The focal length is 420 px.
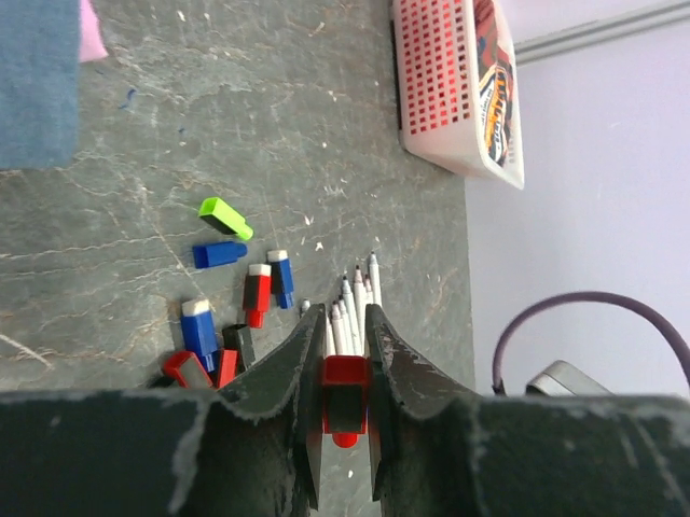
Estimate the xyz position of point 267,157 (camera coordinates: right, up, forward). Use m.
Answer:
(-0.059, 0.071, 0.298)

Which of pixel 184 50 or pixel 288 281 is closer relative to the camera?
pixel 184 50

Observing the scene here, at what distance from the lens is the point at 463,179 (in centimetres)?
78.2

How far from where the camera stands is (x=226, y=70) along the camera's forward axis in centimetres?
26.8

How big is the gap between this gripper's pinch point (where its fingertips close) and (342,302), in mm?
216

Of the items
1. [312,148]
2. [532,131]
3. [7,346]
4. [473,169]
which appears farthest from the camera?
[532,131]

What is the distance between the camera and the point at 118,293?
0.647ft

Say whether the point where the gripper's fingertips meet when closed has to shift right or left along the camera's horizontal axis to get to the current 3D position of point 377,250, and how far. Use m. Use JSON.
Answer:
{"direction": "right", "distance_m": 0.030}

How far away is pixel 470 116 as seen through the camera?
448 mm

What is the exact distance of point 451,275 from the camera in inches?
26.75

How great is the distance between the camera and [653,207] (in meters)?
0.675

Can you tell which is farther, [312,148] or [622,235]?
[622,235]

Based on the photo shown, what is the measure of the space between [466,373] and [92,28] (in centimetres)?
69.4

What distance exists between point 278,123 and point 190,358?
0.182 meters

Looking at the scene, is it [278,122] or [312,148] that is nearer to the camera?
[278,122]

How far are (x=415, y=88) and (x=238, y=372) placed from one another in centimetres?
38.9

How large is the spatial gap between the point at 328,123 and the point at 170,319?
0.748 ft

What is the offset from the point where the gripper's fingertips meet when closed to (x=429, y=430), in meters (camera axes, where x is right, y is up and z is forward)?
(0.010, 0.002, -0.107)

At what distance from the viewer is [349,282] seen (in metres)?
0.390

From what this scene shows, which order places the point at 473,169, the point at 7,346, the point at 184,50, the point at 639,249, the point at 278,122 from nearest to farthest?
the point at 7,346, the point at 184,50, the point at 278,122, the point at 473,169, the point at 639,249

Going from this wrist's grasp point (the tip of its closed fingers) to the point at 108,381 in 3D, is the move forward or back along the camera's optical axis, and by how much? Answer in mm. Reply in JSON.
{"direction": "forward", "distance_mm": 41}

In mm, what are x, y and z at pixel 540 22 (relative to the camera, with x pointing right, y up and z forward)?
(313, 391, 690)

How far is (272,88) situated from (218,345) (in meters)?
0.187

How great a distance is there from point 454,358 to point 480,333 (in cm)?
16.9

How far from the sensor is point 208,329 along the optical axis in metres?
0.228

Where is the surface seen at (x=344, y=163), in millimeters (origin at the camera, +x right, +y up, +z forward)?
(-7, 89, 395)

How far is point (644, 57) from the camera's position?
2.221 feet
